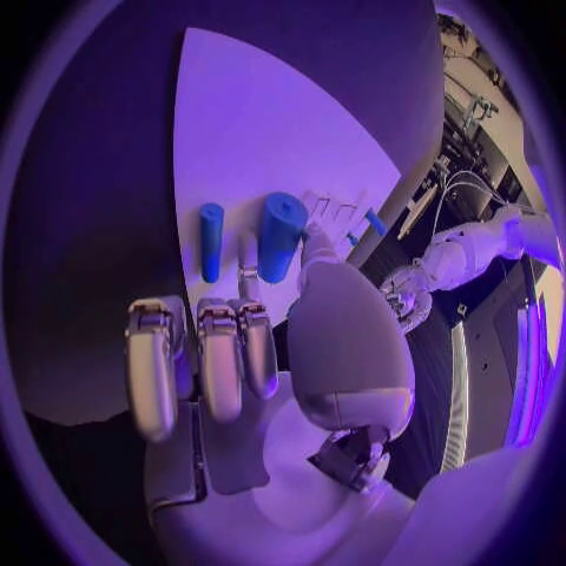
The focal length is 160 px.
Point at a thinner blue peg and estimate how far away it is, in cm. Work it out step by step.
Pixel: (211, 242)
Edges: (211, 203), (211, 282)
Size in pixels = 282 - 203 = 79 px
Real size ≈ 4.6 cm
Depth = focal length · real size / size in pixels = 160 · 4.6 / 79 = 9.3 cm
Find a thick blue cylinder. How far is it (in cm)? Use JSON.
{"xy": [281, 236], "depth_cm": 11.5}
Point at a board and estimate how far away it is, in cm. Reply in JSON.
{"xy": [271, 131], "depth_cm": 8.1}
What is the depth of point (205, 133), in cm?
6.1
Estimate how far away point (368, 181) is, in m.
0.188
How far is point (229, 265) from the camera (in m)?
0.140
